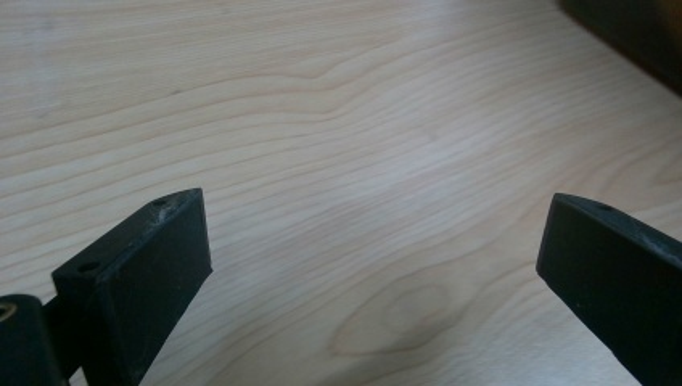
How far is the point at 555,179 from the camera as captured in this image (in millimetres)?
155

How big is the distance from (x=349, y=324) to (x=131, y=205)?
0.092 m

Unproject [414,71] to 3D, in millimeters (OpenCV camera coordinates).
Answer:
(40, -64, 185)

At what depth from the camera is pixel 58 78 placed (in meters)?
0.162

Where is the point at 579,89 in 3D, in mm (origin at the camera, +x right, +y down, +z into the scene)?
(132, -57, 189)

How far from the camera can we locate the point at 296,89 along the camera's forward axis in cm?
17.1

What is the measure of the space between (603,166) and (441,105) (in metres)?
0.080

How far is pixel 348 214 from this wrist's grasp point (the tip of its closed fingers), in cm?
2.6

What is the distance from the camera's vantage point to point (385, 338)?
0.114 meters

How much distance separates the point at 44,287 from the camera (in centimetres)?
11.3

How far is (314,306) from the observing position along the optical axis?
0.386 feet

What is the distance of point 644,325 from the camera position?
0.217 ft

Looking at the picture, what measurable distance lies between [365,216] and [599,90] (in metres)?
0.157

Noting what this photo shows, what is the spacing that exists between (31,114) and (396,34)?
0.184 meters

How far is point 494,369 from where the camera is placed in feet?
0.366

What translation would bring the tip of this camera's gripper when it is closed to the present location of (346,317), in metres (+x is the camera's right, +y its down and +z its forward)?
(-0.008, 0.035, 0.004)

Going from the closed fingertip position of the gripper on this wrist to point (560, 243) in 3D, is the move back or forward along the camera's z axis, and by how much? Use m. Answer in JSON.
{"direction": "back", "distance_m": 0.028}

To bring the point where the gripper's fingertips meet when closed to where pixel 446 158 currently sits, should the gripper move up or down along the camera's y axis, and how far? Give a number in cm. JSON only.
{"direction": "up", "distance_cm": 2.2}

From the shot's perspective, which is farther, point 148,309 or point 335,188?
point 335,188

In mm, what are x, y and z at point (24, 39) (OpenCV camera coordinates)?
(-158, -77, 174)

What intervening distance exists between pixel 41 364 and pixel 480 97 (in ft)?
0.617

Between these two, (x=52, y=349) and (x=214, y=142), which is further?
(x=214, y=142)

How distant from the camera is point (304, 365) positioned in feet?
0.354

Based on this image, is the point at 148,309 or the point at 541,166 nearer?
the point at 148,309

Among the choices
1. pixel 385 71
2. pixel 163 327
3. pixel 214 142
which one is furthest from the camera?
pixel 385 71

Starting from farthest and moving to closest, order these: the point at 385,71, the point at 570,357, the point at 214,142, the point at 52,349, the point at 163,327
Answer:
the point at 385,71 > the point at 214,142 > the point at 570,357 > the point at 163,327 > the point at 52,349

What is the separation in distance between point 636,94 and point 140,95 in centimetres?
25.9
